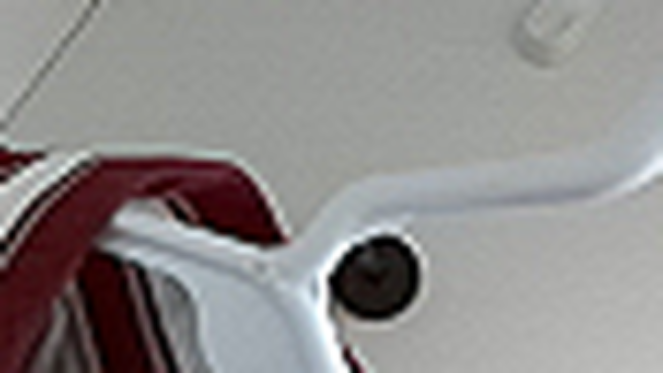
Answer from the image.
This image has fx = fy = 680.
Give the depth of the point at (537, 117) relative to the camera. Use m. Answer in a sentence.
It's 0.365 m away.
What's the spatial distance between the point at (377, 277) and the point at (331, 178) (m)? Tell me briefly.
Estimated: 0.059 m.
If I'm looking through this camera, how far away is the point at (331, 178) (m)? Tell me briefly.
Estimated at 0.361 m.
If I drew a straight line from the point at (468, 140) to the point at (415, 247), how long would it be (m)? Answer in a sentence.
The distance is about 0.063 m.
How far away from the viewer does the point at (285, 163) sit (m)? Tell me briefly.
0.367 m from the camera.
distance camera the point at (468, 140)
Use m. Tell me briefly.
Around 0.362 m.
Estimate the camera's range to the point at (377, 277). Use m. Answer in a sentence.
I'd estimate 0.333 m.
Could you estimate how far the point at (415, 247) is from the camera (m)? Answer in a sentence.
The camera is 0.343 m from the point at (415, 247).
